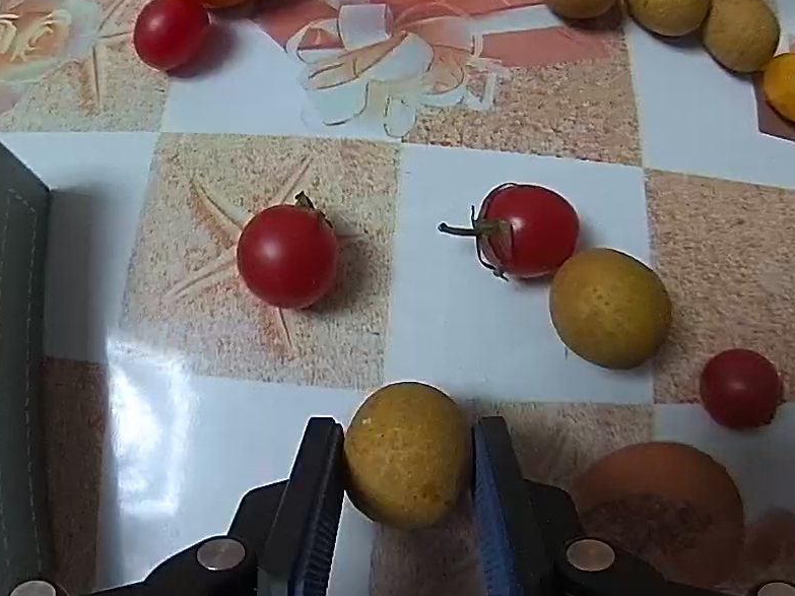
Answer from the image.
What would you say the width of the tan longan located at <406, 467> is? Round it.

1 inch, roughly.

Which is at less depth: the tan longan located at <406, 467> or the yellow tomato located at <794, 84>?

the tan longan

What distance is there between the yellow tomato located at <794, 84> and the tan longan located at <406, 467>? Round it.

I'd say 6 inches.

